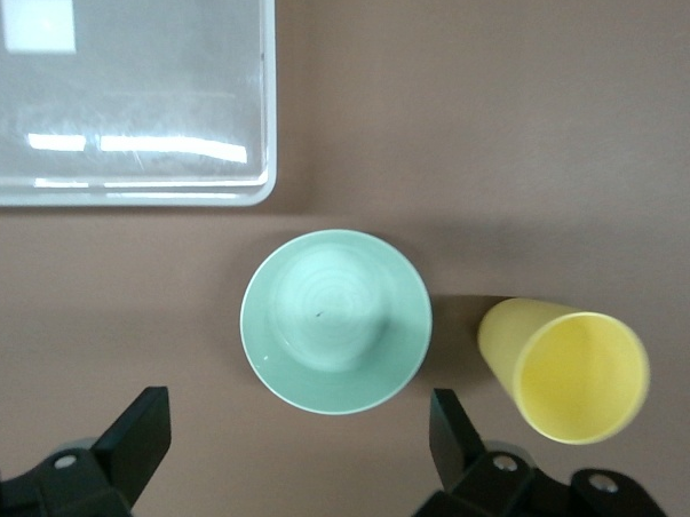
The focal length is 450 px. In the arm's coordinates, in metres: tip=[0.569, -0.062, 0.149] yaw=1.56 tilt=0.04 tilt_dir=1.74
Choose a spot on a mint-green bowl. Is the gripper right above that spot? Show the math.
Mint-green bowl: at (338, 319)
Going straight down, the gripper lands at: (305, 316)
Offset right in the image ≈ 0.023 m
Offset up in the image ≈ -0.004 m
Image right, in the arm's axes = (cos(yaw), sin(yaw)) = (cos(1.56), sin(1.56)) = (0.011, 1.000)
Image up, in the arm's axes = (-sin(yaw), cos(yaw)) = (-1.000, 0.011)
Move = offset right × image right + offset up × image up = 0.023 × (0.011, 1.000) + (-0.004) × (-1.000, 0.011) = (0.004, 0.023) m
Goal = tip + move = (0.569, -0.062) + (0.004, 0.023) = (0.573, -0.039) m
Distance to move = √(0.004² + 0.023²) = 0.023 m
Lined up (within 0.02 m)? 0.023 ≥ 0.02, so no
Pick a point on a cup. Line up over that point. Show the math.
Cup: at (571, 367)
Going straight down, the gripper lands at: (305, 316)
Offset right in the image ≈ 0.182 m
Offset up in the image ≈ -0.036 m
Image right, in the arm's axes = (cos(yaw), sin(yaw)) = (cos(1.56), sin(1.56)) = (0.011, 1.000)
Image up, in the arm's axes = (-sin(yaw), cos(yaw)) = (-1.000, 0.011)
Move = offset right × image right + offset up × image up = 0.182 × (0.011, 1.000) + (-0.036) × (-1.000, 0.011) = (0.038, 0.182) m
Goal = tip + move = (0.569, -0.062) + (0.038, 0.182) = (0.607, 0.120) m
Distance to move = √(0.038² + 0.182²) = 0.186 m
Lined up before moving (within 0.02 m)? 0.186 ≥ 0.02, so no
